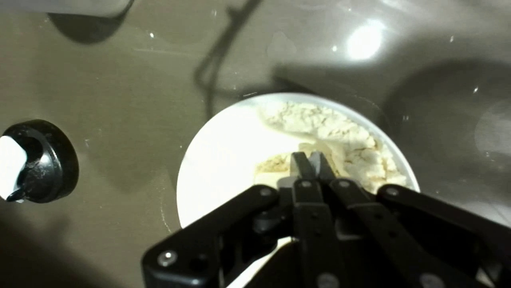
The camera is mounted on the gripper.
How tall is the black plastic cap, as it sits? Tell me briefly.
It stands 1.6 inches high.
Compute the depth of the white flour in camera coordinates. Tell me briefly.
Its depth is about 7.2 inches.
